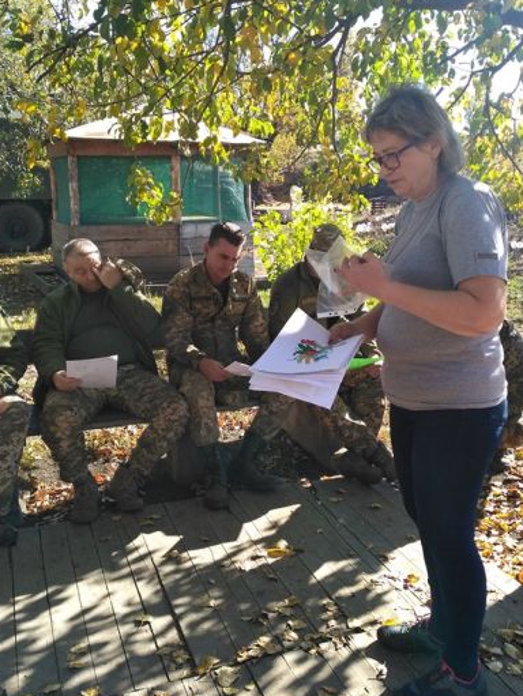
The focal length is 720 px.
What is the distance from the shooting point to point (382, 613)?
3.02 metres

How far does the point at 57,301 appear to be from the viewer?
159 inches

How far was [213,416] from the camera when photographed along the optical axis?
13.3 ft

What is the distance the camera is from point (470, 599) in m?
2.27

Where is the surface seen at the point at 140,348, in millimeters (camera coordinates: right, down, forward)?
(-717, -1, 4265)

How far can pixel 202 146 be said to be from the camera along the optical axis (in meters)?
4.57

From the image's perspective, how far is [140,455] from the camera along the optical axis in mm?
3951

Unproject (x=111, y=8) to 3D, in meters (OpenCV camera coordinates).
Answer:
(-0.64, -1.45, 3.04)

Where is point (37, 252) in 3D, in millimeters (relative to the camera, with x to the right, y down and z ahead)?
(-5061, -2155, 16151)

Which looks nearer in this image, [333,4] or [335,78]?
[333,4]

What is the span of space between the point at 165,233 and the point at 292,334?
7702 millimetres

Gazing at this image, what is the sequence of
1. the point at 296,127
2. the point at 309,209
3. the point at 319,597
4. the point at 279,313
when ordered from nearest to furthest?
the point at 319,597 < the point at 279,313 < the point at 296,127 < the point at 309,209

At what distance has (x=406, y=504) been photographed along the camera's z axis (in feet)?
8.37

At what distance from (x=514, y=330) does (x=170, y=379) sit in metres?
2.12

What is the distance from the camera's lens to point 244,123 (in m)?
4.84

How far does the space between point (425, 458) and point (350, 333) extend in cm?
75

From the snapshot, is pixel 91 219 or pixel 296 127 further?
pixel 91 219

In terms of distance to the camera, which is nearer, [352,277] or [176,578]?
[352,277]

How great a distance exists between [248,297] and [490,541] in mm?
1957

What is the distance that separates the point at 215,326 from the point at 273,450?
950 millimetres

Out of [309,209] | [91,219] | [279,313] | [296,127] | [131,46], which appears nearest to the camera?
[131,46]

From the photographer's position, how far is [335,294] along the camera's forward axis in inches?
127

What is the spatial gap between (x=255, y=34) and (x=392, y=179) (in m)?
1.87
